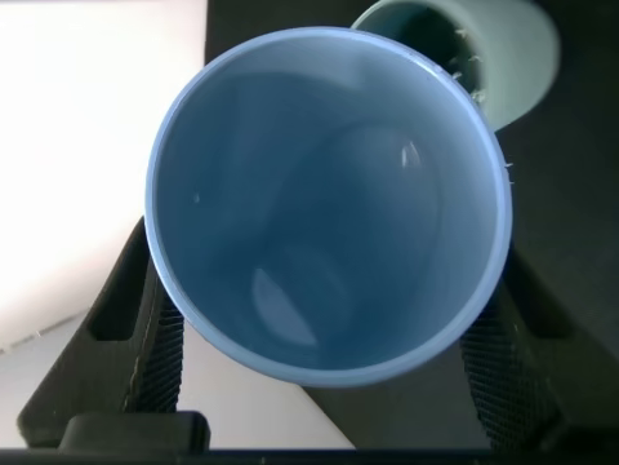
Camera-to-spot at column 568, row 65 range? Give it in m. Answer: 0.223 m.
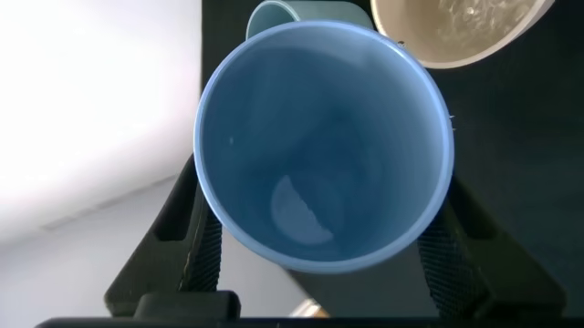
Camera-to-spot at column 78, row 186 range? Give it in m. Answer: 0.571 m.
